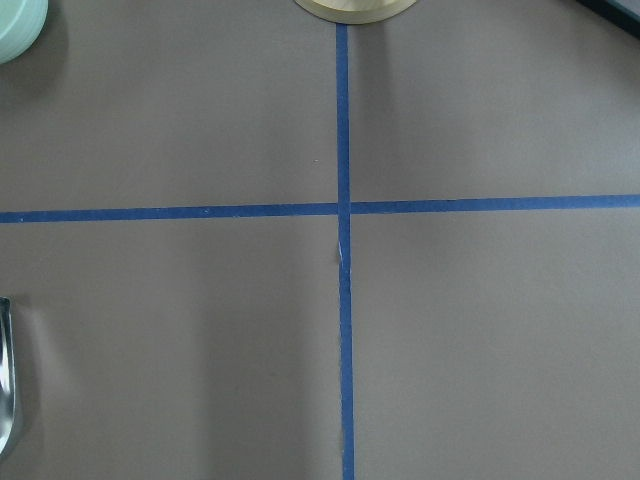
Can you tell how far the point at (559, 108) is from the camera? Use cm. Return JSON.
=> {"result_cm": 37.6}
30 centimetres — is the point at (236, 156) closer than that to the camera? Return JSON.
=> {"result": false}
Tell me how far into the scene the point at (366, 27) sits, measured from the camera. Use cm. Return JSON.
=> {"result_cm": 39.2}
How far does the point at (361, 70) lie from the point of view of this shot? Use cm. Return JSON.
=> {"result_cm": 39.1}
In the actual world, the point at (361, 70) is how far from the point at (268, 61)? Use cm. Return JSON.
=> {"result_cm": 8.0}
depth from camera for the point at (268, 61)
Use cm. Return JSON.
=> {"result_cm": 39.7}
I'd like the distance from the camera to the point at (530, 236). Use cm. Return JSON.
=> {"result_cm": 37.4}
